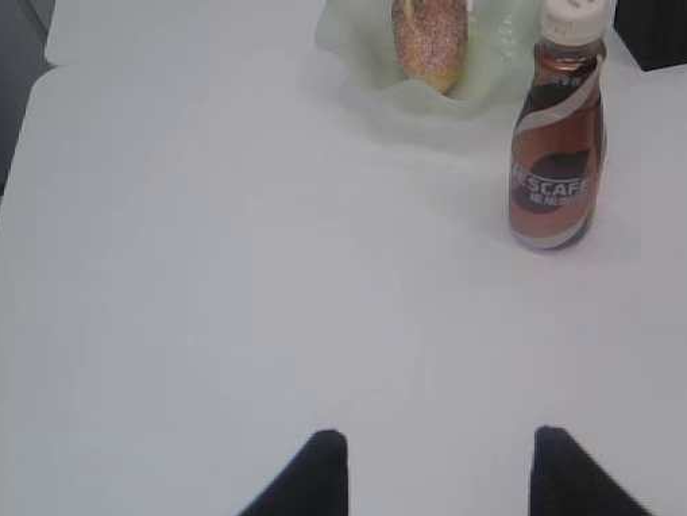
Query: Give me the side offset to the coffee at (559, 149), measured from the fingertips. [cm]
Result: right: 7.3 cm
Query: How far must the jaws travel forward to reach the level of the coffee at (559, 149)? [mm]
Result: 286 mm
